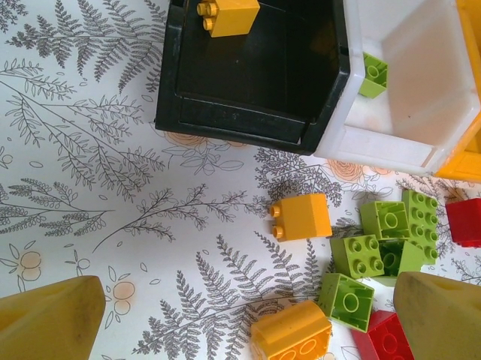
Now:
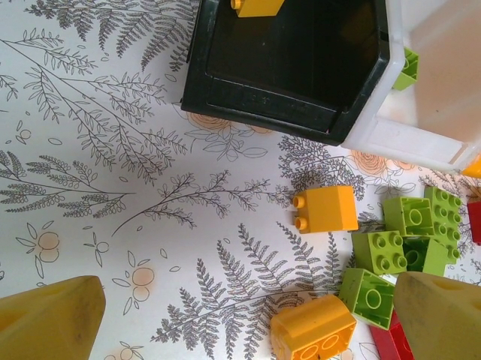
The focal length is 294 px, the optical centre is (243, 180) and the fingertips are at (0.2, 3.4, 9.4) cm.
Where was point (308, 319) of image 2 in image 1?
[284, 325]
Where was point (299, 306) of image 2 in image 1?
[278, 313]
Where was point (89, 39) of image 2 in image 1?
[67, 66]
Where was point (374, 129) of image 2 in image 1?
[343, 138]
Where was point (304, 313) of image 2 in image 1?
[281, 320]
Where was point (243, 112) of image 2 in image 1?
[215, 129]
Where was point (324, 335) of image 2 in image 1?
[300, 340]
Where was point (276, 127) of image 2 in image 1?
[249, 140]
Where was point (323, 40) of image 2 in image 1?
[294, 55]
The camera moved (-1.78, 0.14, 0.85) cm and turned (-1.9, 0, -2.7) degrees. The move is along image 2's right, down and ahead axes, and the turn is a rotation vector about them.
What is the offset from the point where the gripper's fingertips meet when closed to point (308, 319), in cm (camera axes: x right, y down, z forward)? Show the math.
Same point in image 1: (284, 325)
Lens distortion: small
Without the rotation = (284, 325) rotated by (1.9, 0, 2.7) degrees = (277, 315)
Disparity in x = 277 - 308 = -31 px
Pixels from centre = 277 - 243 = 34 px
Depth = (focal length × move right - pixels from centre × move ahead) / disparity = (294 × (-1.78) - 34 × 0.85) / (-31) = (-523.32 - 28.9) / (-31) = -552.22 / (-31) = 17.8 cm
Right of the camera = (x - centre x) × depth / focal length = (308 - 243) × 17.8 / 294 = 3.9 cm
Down from the camera = (y - centre y) × depth / focal length = (319 - 180) × 17.8 / 294 = 8.4 cm
From the fingertips = (right, down, depth) - fingertips = (3.9, 8.4, 17.8) - (0.2, 3.4, 9.4) = (3.7, 5.0, 8.4) cm
Between the fingers? no
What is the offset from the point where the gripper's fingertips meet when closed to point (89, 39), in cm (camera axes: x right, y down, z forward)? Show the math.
Same point in image 1: (67, 66)
Lens distortion: small
Without the rotation = (67, 66) rotated by (1.9, 0, 2.7) degrees = (70, 46)
Disparity in x = 70 - 89 = -19 px
Pixels from centre = 70 - 243 = -173 px
Depth = (focal length × move right - pixels from centre × move ahead) / disparity = (294 × (-1.78) - (-173) × 0.85) / (-19) = (-523.32 - (-147.05)) / (-19) = -376.27 / (-19) = 19.8 cm
Right of the camera ≈ -10.5 cm
Down from the camera ≈ -9.7 cm
From the fingertips = (right, down, depth) - fingertips = (-10.5, -9.7, 19.8) - (0.2, 3.4, 9.4) = (-10.7, -13.1, 10.4) cm
Between the fingers? no
